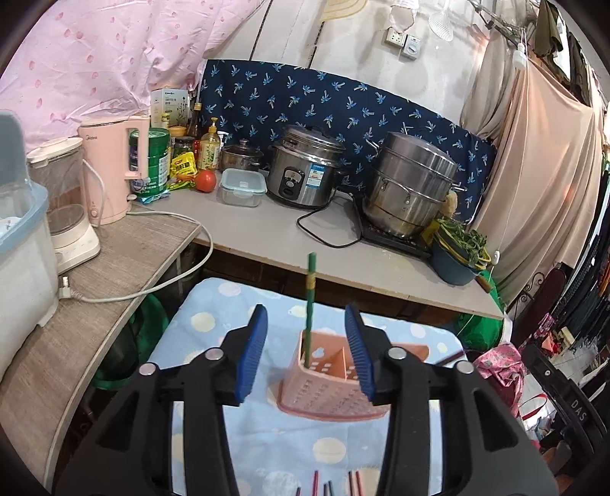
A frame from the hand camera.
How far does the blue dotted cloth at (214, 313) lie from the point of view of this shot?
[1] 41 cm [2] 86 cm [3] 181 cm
1
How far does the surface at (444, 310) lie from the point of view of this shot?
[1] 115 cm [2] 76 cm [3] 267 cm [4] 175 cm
2
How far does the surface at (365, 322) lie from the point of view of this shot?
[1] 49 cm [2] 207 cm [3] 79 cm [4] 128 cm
1
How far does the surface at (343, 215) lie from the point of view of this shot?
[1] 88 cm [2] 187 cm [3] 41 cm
1
